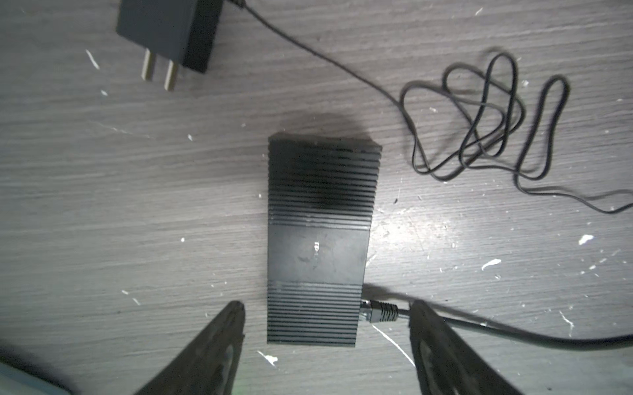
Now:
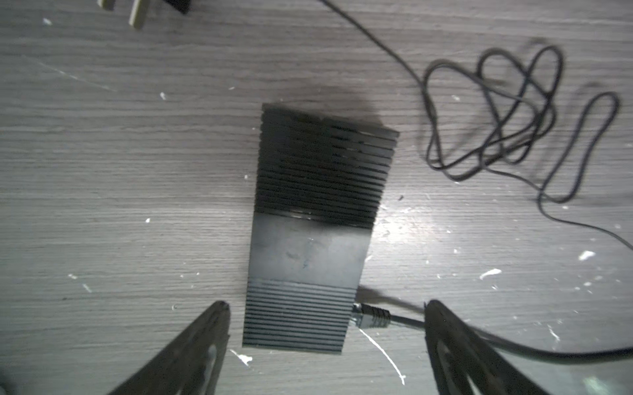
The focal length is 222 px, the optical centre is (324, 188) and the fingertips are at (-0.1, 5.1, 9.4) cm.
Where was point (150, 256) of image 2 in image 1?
[185, 270]
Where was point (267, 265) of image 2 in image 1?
[282, 269]
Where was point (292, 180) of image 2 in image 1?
[297, 195]
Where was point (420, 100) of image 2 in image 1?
[400, 115]
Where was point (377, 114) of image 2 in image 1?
[366, 132]
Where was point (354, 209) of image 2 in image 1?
[351, 215]
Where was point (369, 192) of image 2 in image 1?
[363, 199]
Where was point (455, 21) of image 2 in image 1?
[423, 47]
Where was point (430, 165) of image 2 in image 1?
[416, 170]
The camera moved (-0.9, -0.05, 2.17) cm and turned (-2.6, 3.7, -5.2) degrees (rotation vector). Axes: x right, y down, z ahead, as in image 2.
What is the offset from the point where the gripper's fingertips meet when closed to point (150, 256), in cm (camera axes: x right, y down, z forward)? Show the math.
Same point in image 1: (185, 270)
Lens distortion: small
Without the rotation = (185, 270) rotated by (2.6, -3.7, 5.2) degrees = (160, 248)
Shift in x = 160 − 150 = 10 px
Pixels from centre = 160 − 324 = -164 px
Depth = (focal length × move right − pixels from centre × move ahead) ÷ shift = (222 × (-0.9) − (-164) × 2.17) ÷ 10 = (-199.8 − (-355.88)) ÷ 10 = 156.08 ÷ 10 = 15.6 cm
Right of the camera ≈ -12.3 cm
Down from the camera ≈ 4.5 cm
From the fingertips = (right, down, depth) − fingertips = (-12.3, 4.5, 15.6) − (-0.1, 5.1, 9.4) = (-12.2, -0.6, 6.2) cm
Would the fingertips close on that exact spot? no
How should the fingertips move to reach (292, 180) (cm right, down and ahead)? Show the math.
Same point in image 1: (297, 195)
Lens distortion: small
Without the rotation = (297, 195) rotated by (2.6, -3.7, 5.2) degrees = (282, 182)
Shift in x = 282 − 292 = -10 px
Pixels from centre = 282 − 324 = -42 px
Depth = (focal length × move right − pixels from centre × move ahead) ÷ shift = (222 × (-0.9) − (-42) × 2.17) ÷ (-10) = (-199.8 − (-91.14)) ÷ (-10) = -108.66 ÷ (-10) = 10.9 cm
Right of the camera = (x − centre x) × depth ÷ focal length = (292 − 324) × 10.9 ÷ 222 = -1.6 cm
Down from the camera = (y − centre y) × depth ÷ focal length = (180 − 188) × 10.9 ÷ 222 = -0.4 cm
From the fingertips = (right, down, depth) − fingertips = (-1.6, -0.4, 10.9) − (-0.1, 5.1, 9.4) = (-1.5, -5.5, 1.5) cm
Would the fingertips close on that exact spot? no
